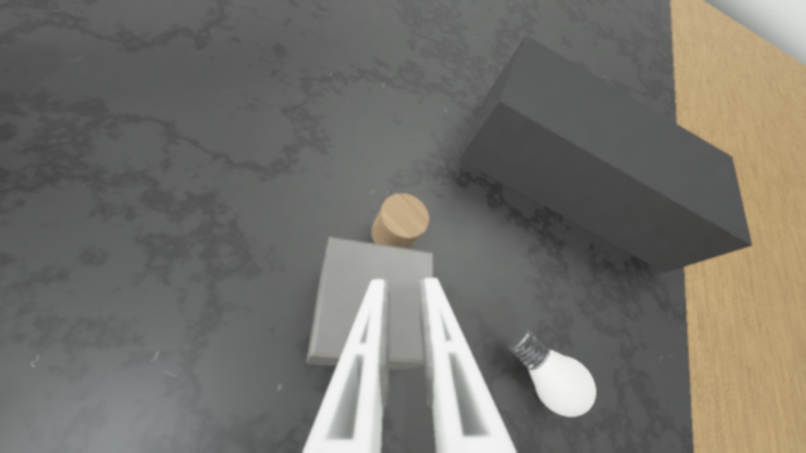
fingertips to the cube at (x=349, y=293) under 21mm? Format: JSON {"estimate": false}
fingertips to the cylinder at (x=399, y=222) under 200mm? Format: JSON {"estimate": true}
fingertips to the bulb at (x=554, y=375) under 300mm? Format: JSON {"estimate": true}
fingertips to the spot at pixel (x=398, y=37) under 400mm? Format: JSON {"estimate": true}
